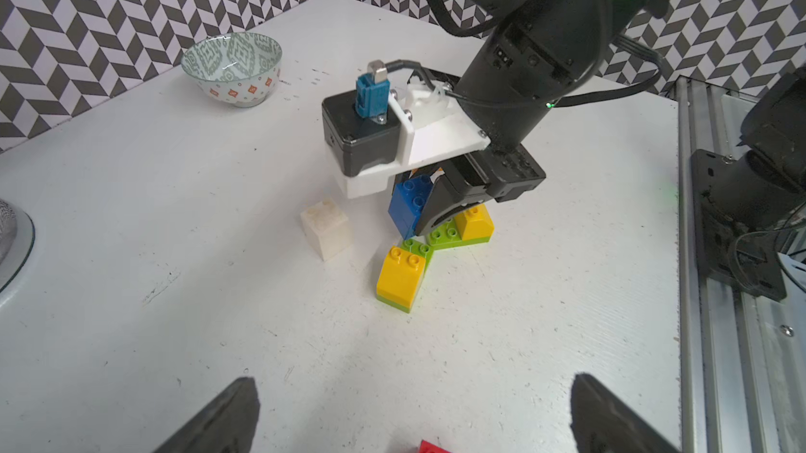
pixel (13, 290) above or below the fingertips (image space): above
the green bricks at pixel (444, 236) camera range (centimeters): 31.0
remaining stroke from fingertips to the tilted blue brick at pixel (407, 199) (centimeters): 17.5
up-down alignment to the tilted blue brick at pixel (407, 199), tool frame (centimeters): 3.4 down
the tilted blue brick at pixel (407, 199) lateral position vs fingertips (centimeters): 1.1 to the right
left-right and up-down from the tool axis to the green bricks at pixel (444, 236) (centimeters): 4.9 to the right / 8.4 down
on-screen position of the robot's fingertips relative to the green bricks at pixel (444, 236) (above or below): below
